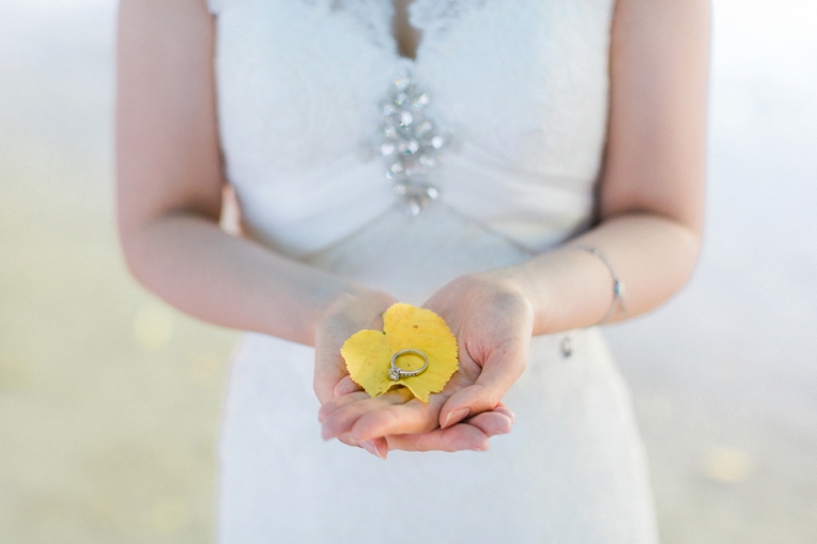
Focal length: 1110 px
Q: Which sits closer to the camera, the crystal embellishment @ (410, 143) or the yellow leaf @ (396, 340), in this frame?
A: The yellow leaf.
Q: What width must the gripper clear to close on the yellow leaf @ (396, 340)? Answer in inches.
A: 2.6 in.
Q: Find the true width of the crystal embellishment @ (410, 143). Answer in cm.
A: 5.6 cm.
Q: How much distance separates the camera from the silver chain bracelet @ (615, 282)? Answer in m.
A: 0.720 m.
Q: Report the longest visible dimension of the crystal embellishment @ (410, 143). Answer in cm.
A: 9.7 cm.
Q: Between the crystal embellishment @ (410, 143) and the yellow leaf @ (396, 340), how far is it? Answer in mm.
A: 163 mm.
